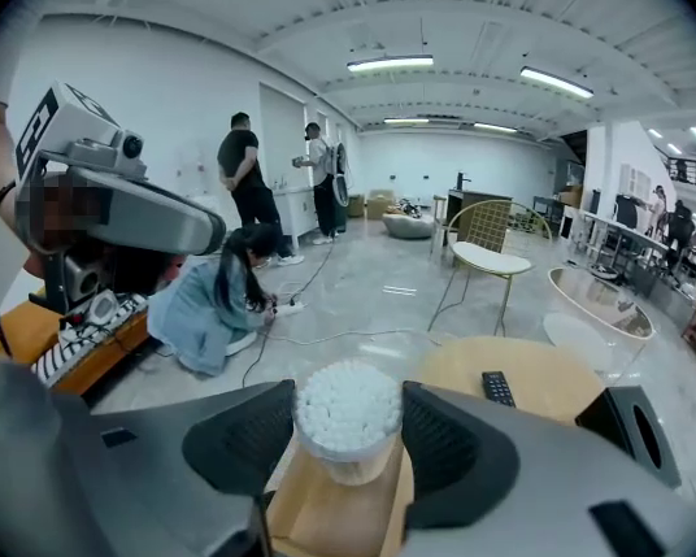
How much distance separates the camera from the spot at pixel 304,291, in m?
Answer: From the viewpoint of this photo, the spot at pixel 304,291 is 1.59 m away.
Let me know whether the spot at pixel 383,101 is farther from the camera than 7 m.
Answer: nope
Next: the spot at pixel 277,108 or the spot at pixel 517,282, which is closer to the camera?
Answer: Of the spot at pixel 277,108 and the spot at pixel 517,282, nearest the camera position is the spot at pixel 517,282.
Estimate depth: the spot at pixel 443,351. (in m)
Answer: The range from the camera to the spot at pixel 443,351 is 0.39 m.
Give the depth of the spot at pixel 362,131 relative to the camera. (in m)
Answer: The spot at pixel 362,131 appears at a camera distance of 4.73 m.
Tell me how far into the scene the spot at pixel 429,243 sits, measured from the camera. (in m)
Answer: The spot at pixel 429,243 lies at roughly 2.60 m from the camera.
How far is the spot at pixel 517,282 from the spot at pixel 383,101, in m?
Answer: Between the spot at pixel 517,282 and the spot at pixel 383,101, the distance is 4.77 m.
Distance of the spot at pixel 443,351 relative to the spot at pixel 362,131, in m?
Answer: The spot at pixel 443,351 lies at a distance from the spot at pixel 362,131 of about 6.10 m.
